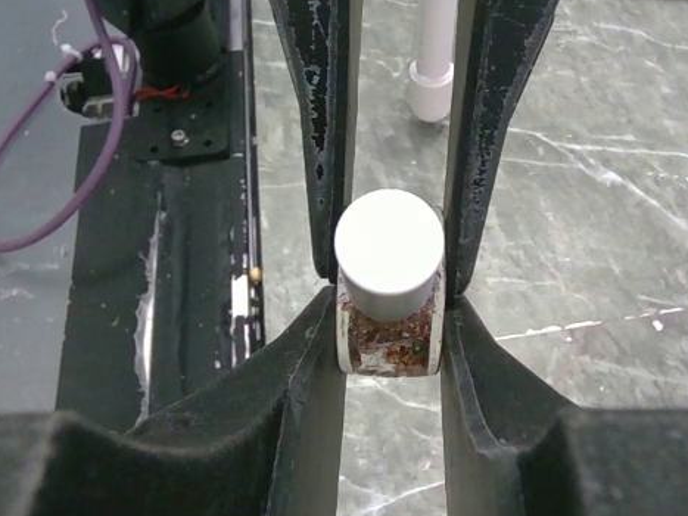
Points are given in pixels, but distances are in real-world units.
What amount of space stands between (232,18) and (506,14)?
1.690ft

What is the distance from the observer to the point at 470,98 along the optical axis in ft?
0.366

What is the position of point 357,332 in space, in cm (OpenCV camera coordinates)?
(0.3, 1.3, 11.8)

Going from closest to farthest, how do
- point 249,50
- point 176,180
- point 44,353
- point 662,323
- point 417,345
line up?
point 417,345 < point 662,323 < point 44,353 < point 176,180 < point 249,50

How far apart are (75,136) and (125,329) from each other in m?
0.178

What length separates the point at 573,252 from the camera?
0.434 metres

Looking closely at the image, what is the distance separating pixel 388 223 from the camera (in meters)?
0.091

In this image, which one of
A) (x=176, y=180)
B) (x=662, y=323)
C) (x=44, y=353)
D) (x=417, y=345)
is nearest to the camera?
(x=417, y=345)

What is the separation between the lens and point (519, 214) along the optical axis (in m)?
0.453

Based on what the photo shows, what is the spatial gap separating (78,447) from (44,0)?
0.664 meters

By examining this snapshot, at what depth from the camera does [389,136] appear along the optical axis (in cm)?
49.9

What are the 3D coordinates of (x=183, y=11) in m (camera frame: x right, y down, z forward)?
(-0.111, -0.173, 0.452)

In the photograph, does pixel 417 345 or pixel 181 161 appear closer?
pixel 417 345

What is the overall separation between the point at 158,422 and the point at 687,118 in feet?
1.702

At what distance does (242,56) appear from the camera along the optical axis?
54.9 cm

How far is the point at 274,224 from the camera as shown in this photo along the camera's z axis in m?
0.468

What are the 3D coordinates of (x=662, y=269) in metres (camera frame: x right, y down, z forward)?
(0.221, 0.008, 0.421)

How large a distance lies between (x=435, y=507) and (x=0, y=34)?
21.03 inches

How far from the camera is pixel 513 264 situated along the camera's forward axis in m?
0.434

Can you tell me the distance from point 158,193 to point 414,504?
0.924 ft

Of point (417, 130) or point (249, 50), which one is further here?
point (249, 50)

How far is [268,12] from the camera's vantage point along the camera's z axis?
0.581m
